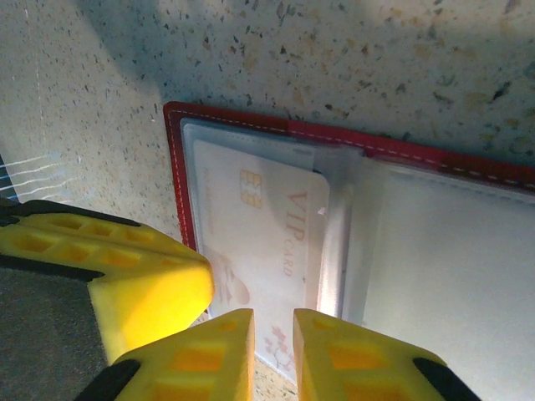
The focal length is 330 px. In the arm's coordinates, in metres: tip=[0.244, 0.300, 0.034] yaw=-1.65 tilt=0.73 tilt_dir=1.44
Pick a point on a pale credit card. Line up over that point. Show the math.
Pale credit card: at (261, 205)
Going straight down, the gripper lands at: (305, 298)
Error right in the image: about -0.017 m
Error up in the image: about 0.029 m
Image right, in the arm's axes = (cos(yaw), sin(yaw)) = (cos(-1.65), sin(-1.65)) = (-0.079, -0.997)
Image up, in the arm's axes = (-sin(yaw), cos(yaw)) = (0.997, -0.079)
Move = error right * image right + error up * image up = -0.017 * (-0.079, -0.997) + 0.029 * (0.997, -0.079) = (0.030, 0.015) m
New position = tip + move = (0.244, 0.300) + (0.030, 0.015) = (0.274, 0.315) m
Distance to move = sqrt(0.030^2 + 0.015^2) = 0.034 m
Already lined up (within 0.02 m)? 0.034 >= 0.02, so no
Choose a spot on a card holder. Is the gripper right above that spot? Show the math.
Card holder: at (419, 255)
Going straight down, the gripper lands at: (305, 298)
Error right in the image: about 0.029 m
Error up in the image: about 0.026 m
Image right, in the arm's axes = (cos(yaw), sin(yaw)) = (cos(-1.65), sin(-1.65)) = (-0.079, -0.997)
Image up, in the arm's axes = (-sin(yaw), cos(yaw)) = (0.997, -0.079)
Move = error right * image right + error up * image up = 0.029 * (-0.079, -0.997) + 0.026 * (0.997, -0.079) = (0.024, -0.031) m
New position = tip + move = (0.244, 0.300) + (0.024, -0.031) = (0.268, 0.269) m
Distance to move = sqrt(0.024^2 + (-0.031)^2) = 0.039 m
Lined up (within 0.02 m)? 0.039 >= 0.02, so no
